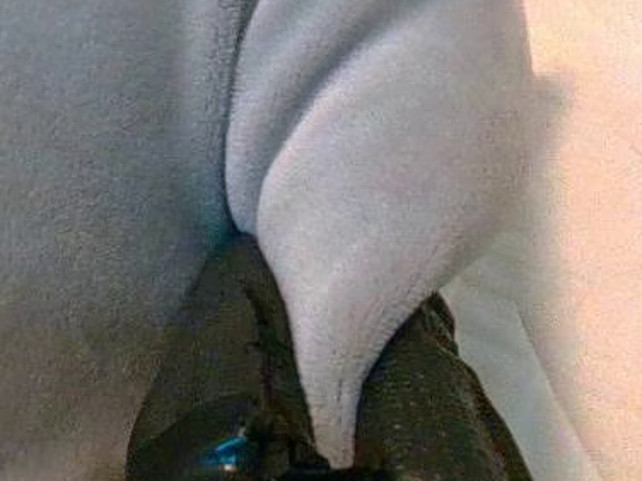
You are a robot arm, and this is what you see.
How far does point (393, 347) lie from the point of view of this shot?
2.8 in

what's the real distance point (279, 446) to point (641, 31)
16.6 in

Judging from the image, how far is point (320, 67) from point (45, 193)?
1.5 in

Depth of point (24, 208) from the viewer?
3.1 in

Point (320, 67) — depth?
3.4 in

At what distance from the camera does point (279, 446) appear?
2.4 in

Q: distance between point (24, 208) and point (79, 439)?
1.1 in

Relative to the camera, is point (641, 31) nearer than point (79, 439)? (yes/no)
no

